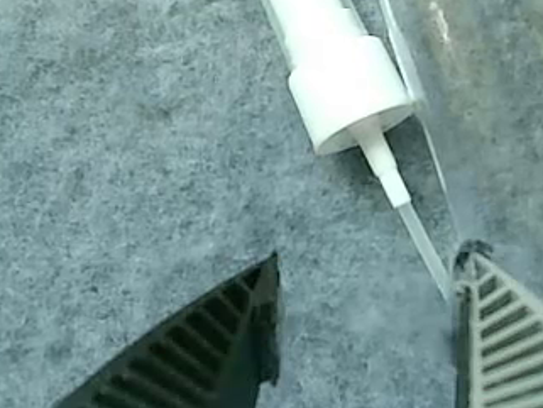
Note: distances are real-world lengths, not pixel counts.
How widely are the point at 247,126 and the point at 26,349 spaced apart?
7.8 cm

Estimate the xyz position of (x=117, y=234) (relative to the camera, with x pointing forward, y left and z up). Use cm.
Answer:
(18.5, 3.7, -0.7)

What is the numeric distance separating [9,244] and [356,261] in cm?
8.7

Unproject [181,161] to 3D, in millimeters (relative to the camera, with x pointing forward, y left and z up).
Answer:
(181, 21, 10)

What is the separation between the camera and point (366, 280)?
16.9 centimetres

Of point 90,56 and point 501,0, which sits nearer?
point 501,0

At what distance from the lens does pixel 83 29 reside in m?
0.19

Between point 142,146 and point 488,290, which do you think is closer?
point 488,290

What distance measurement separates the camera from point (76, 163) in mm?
188

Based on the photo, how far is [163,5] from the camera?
0.18 meters

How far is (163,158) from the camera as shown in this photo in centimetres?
18.2

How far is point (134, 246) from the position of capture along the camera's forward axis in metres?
0.18

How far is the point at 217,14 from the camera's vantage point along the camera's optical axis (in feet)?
0.59

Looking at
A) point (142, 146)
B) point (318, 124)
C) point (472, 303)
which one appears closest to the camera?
point (472, 303)

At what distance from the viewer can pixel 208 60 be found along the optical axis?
0.18 metres

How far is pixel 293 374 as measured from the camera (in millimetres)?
174

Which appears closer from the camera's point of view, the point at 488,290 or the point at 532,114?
the point at 488,290

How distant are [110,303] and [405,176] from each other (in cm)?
7.6

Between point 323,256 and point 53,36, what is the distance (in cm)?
8.7

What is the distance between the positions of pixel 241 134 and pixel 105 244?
0.04 m

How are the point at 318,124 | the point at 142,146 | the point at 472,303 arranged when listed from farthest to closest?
the point at 142,146 > the point at 318,124 > the point at 472,303

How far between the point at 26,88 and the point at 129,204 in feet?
0.13

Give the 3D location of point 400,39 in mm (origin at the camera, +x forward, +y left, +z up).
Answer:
(167, -29, 36)
